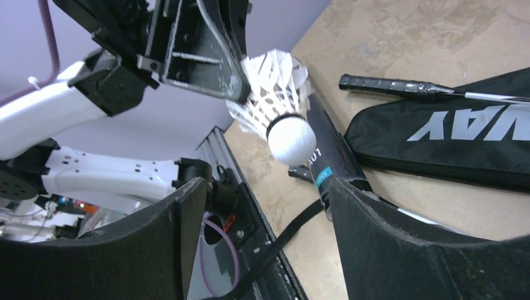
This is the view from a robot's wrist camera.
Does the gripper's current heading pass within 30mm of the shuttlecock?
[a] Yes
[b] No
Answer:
[a] Yes
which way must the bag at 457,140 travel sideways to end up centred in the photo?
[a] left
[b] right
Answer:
[a] left
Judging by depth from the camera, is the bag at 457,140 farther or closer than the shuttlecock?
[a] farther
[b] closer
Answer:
[a] farther
